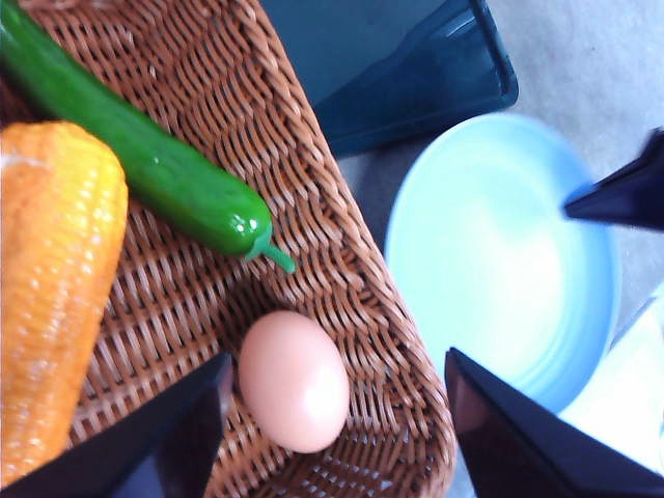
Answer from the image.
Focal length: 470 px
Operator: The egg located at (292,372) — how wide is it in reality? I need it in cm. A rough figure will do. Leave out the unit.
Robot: 4
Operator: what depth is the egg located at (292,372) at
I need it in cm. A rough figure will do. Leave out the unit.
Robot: 19
